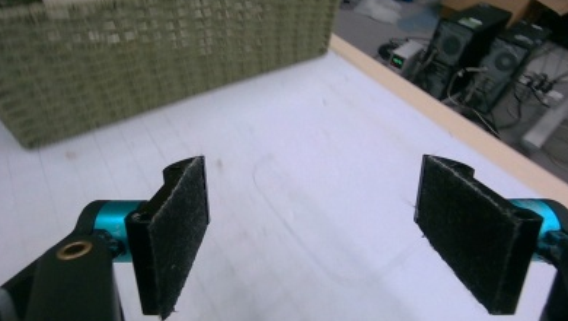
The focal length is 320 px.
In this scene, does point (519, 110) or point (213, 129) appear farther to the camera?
point (519, 110)

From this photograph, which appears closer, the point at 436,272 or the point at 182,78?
the point at 436,272

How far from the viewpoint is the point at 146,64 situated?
1.008 ft

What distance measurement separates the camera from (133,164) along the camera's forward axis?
29.0 centimetres

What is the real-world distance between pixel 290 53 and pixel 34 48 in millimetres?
273

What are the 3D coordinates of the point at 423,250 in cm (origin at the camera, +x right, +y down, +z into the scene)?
(11.2, 7.3, 25.6)

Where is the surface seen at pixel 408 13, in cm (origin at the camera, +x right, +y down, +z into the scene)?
(93.4, -109.9, 239.1)

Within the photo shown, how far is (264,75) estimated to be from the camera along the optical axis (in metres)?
0.41

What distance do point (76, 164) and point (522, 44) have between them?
1650 millimetres

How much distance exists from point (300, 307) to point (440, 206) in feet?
0.51

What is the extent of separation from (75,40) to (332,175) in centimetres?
25.0

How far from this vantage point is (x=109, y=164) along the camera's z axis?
0.943 feet

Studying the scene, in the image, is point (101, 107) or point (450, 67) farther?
point (450, 67)

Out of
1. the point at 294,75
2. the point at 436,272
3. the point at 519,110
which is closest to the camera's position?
the point at 436,272

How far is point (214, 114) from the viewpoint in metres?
0.35

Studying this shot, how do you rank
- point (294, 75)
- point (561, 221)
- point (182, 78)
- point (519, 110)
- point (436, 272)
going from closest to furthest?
point (561, 221), point (436, 272), point (182, 78), point (294, 75), point (519, 110)

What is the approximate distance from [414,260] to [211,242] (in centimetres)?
15.9

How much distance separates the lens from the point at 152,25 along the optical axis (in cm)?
28.8

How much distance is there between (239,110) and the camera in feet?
1.17

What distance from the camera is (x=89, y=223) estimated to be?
0.07m

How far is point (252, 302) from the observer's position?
215 mm

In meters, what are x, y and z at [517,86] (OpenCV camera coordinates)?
(1.260, -0.397, 1.717)

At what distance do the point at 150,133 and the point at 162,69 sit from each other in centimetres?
6.6
